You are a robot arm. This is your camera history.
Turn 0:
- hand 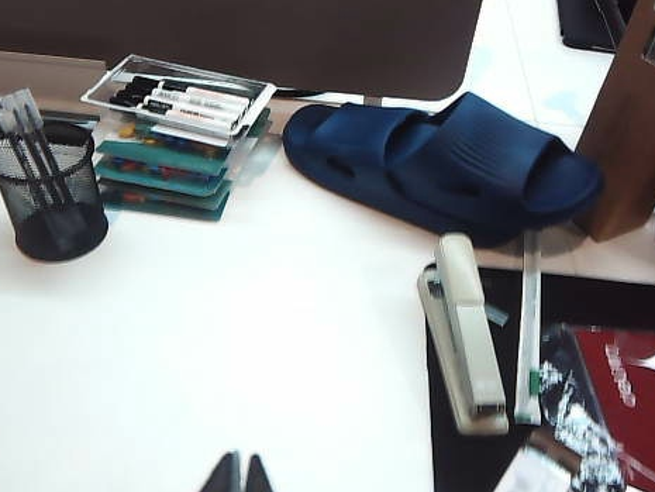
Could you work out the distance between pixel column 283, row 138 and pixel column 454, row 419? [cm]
36.0 centimetres
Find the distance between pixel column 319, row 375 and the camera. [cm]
50.8 centimetres
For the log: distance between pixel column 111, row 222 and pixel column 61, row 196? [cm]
8.4 centimetres
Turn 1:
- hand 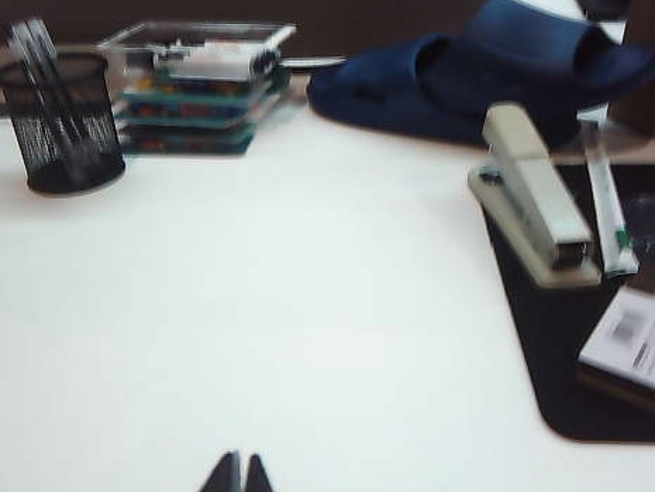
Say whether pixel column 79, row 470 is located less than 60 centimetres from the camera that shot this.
Yes
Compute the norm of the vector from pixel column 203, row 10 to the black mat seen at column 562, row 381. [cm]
58.5 centimetres
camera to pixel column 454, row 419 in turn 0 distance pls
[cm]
48.5 centimetres
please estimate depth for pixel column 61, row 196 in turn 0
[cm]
53.9 centimetres
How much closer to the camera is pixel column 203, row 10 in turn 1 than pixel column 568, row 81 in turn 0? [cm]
13.6 centimetres
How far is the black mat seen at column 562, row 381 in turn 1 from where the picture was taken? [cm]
32.9 centimetres
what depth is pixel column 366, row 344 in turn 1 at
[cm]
35.8 centimetres
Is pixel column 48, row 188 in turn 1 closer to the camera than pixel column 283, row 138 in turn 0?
Yes
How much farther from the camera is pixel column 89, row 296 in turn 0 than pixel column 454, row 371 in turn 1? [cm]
21.1 centimetres
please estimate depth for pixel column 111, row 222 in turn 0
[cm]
62.0 centimetres
